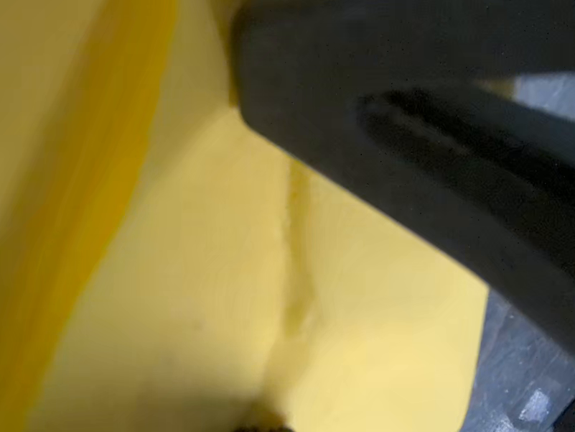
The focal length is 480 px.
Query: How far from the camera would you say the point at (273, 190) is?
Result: 0.068 m.
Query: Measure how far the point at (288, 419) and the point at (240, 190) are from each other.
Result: 0.048 m.
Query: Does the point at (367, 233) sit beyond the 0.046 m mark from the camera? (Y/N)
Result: Y.
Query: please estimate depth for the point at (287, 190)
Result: 0.070 m.
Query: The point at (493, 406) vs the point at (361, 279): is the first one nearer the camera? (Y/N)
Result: N.
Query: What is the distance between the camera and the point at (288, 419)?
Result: 0.092 m.
